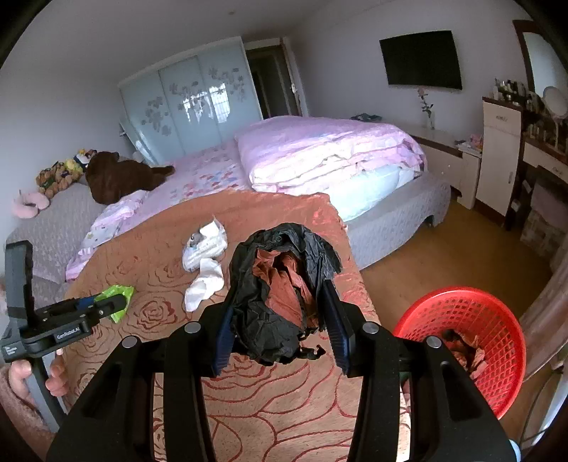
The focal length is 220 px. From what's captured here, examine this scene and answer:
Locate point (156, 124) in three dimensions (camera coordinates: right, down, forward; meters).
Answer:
(-2.072, -1.807, 2.831)

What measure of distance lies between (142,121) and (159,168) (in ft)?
6.857

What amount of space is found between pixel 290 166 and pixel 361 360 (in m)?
0.769

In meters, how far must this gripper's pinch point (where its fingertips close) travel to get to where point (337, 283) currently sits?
0.120

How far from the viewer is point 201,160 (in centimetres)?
169.9

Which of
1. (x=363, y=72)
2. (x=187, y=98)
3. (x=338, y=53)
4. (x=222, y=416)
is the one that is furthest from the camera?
(x=187, y=98)

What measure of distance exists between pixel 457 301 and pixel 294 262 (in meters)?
0.274

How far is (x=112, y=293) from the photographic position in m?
0.195

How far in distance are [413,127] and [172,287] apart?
2.203 m

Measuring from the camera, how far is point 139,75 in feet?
7.427

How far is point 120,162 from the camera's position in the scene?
128.9cm

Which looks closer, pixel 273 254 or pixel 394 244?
pixel 273 254

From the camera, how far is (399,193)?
911mm

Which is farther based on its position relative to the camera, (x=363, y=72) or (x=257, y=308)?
(x=363, y=72)

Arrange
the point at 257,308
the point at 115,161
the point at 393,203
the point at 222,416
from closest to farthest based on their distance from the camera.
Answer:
the point at 257,308, the point at 222,416, the point at 393,203, the point at 115,161

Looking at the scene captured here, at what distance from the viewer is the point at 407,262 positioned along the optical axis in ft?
3.039

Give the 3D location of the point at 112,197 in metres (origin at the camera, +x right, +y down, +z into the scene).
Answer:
(-1.184, -0.258, 1.169)

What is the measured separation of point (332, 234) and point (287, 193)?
514 millimetres

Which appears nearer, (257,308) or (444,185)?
(257,308)

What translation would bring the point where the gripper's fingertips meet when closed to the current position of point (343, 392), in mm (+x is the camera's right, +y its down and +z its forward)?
(48, 89, 6)

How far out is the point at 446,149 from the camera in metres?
1.121

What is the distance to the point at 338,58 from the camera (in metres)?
2.200

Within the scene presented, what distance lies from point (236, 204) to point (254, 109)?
340.5 cm

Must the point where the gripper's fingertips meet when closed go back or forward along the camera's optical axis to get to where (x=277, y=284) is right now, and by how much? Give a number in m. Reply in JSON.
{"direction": "back", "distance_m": 0.030}

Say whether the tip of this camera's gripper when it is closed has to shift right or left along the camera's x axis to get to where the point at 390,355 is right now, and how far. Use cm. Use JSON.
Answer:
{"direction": "right", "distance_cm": 3.5}

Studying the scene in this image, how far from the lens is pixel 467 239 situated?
902mm

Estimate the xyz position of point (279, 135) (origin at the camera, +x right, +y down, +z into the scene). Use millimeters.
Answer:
(-13, -513, 1061)
